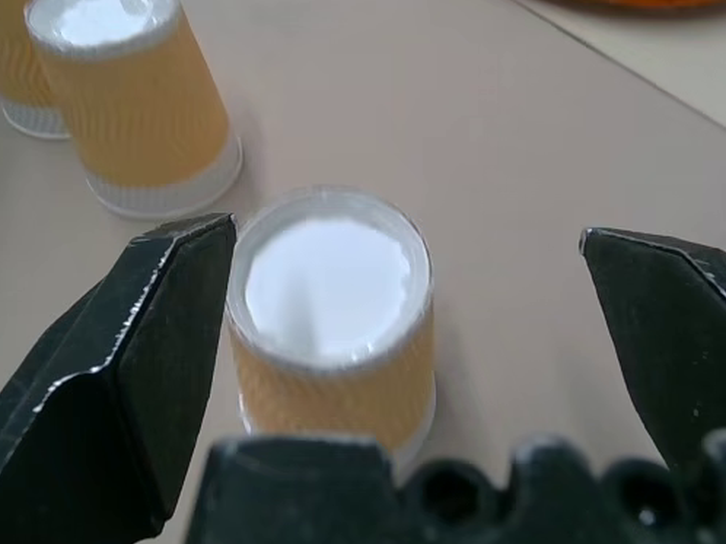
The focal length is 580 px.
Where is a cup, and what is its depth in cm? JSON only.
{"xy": [124, 67], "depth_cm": 20.3}
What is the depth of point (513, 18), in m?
0.341
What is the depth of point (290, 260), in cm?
14.6
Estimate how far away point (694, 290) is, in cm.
7.4
